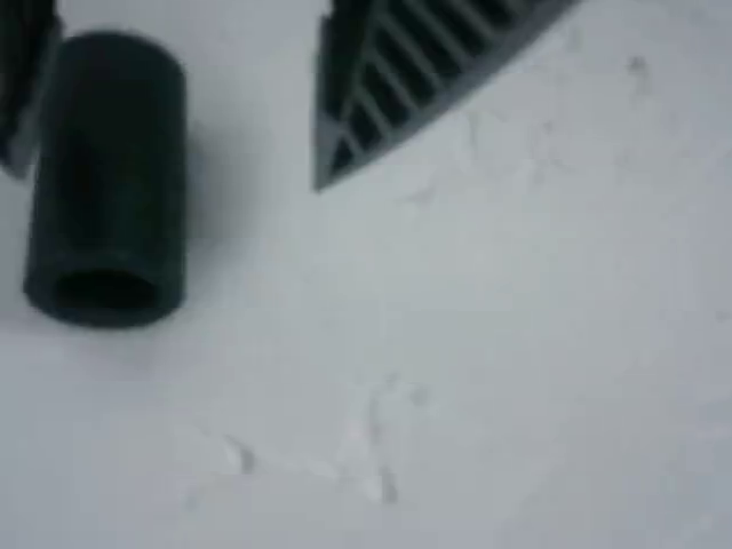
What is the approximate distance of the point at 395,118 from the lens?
0.077m

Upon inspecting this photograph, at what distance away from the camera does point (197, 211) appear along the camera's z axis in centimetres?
14.0

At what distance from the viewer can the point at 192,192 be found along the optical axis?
13.8cm

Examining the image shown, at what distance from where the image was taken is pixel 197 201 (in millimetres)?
139
